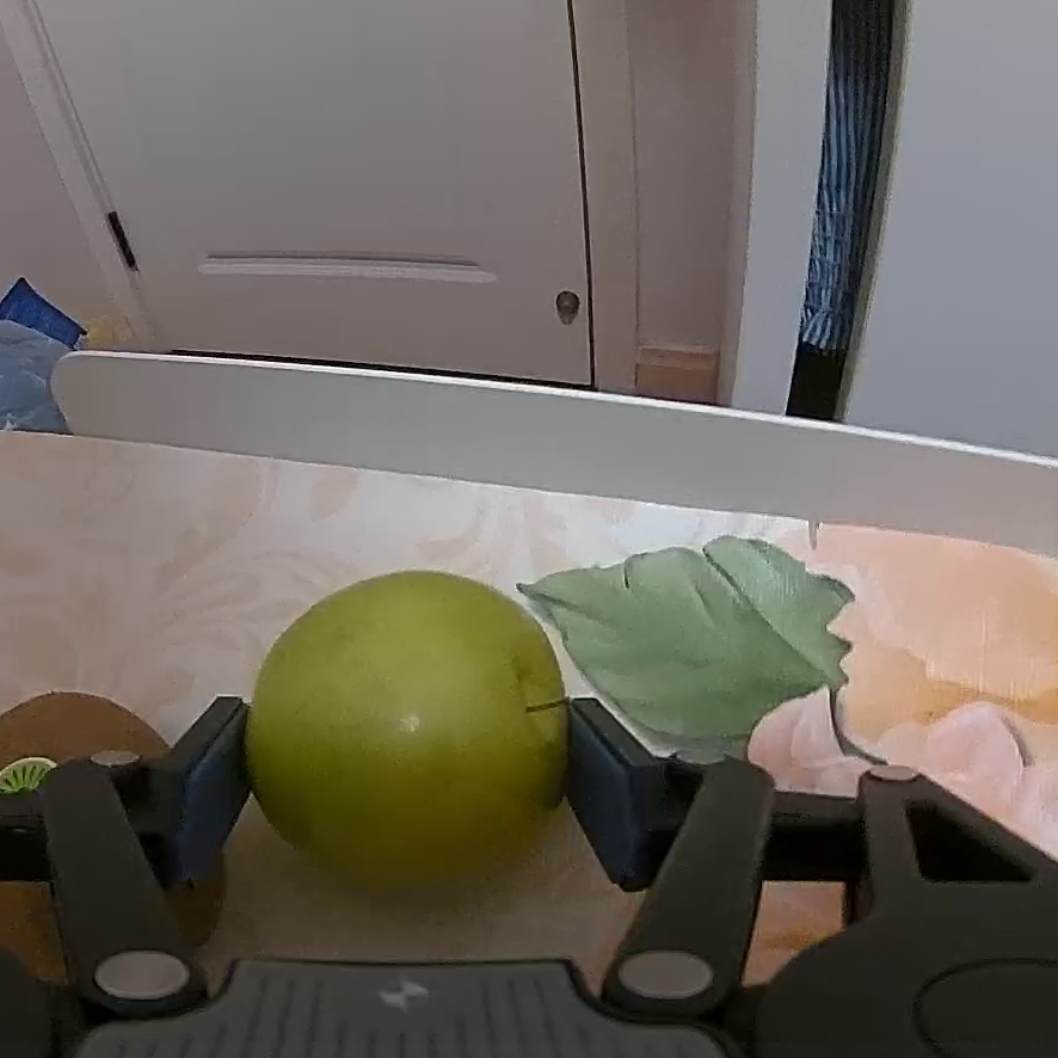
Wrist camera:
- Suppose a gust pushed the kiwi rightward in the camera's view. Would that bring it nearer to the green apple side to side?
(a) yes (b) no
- a
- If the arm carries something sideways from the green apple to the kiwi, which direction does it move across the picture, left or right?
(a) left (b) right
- a
